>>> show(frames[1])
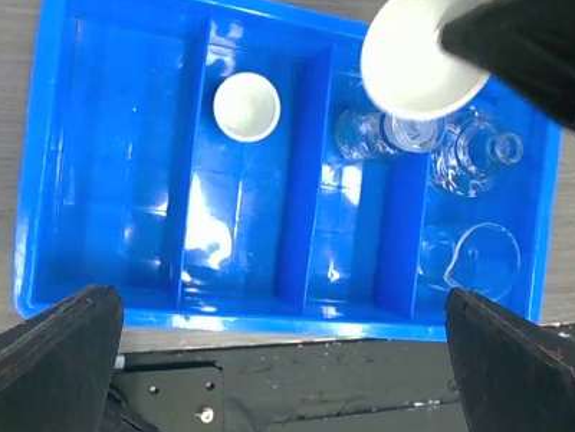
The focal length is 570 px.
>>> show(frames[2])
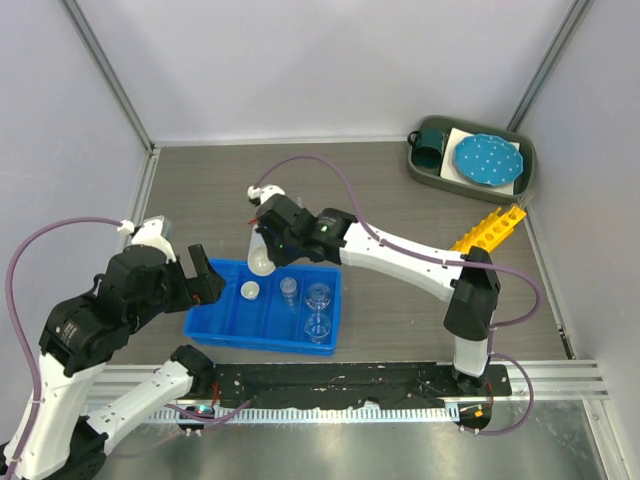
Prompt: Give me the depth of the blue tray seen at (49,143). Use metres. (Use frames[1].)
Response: 0.311 m

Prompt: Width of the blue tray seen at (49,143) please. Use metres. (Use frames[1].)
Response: 0.194 m

